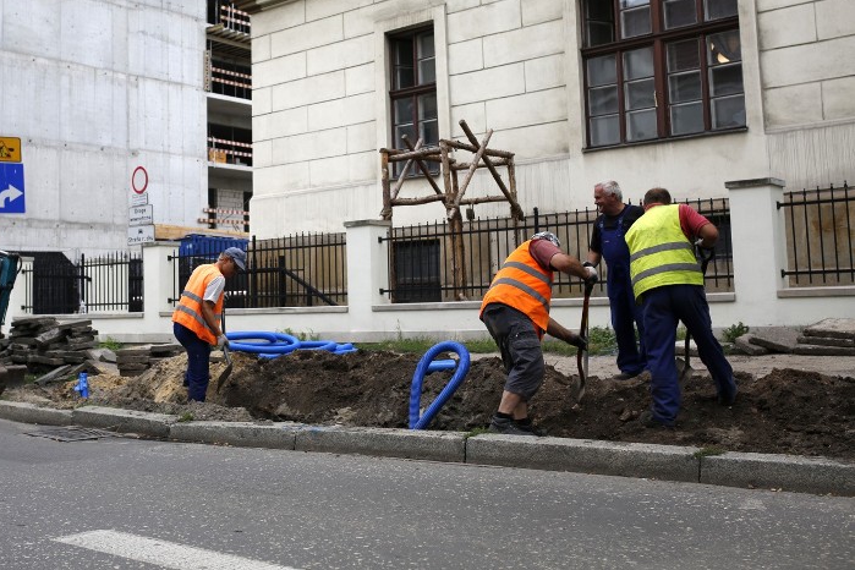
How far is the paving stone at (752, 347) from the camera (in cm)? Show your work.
Endpoints: (735, 338), (768, 354)
True size ~ 40.3 cm
Size in the image = sqrt((768 - 735)**2 + (354 - 338)**2) = 37 px
Focal length ~ 990 px
Distance = focal length * true size / size in the image = 990 * 40.3 / 37 = 1078.3 cm
